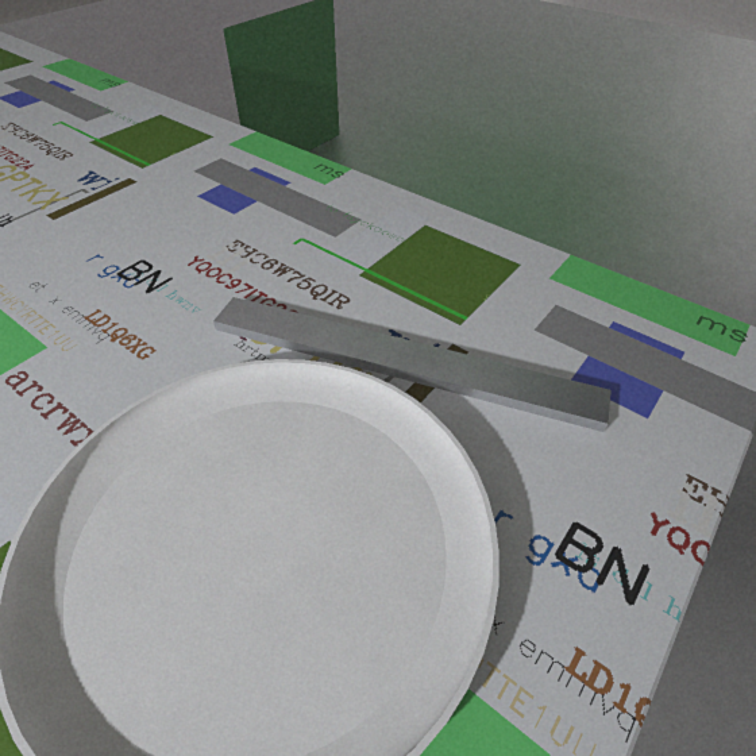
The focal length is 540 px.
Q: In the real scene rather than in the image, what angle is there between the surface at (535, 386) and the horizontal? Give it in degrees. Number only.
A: 0
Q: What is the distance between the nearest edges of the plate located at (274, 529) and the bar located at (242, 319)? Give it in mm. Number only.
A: 18
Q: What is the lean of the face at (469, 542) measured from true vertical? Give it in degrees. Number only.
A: 68
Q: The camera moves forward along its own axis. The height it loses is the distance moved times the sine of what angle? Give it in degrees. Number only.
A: 48
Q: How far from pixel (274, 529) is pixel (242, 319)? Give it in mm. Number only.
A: 155
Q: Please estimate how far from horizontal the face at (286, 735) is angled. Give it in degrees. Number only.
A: 0
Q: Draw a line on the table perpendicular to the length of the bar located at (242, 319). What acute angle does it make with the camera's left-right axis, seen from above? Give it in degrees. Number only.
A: 71
